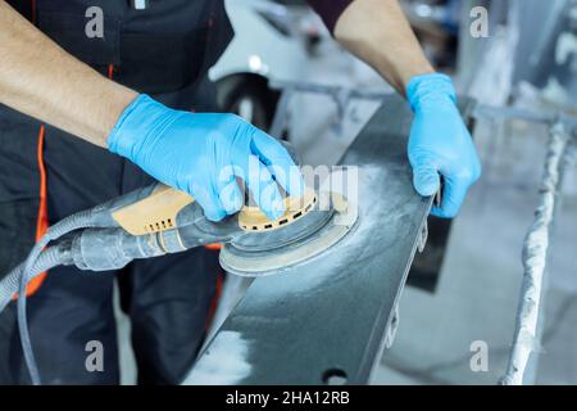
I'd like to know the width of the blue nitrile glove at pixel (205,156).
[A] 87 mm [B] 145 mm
A
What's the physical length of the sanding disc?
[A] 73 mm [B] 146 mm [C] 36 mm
B
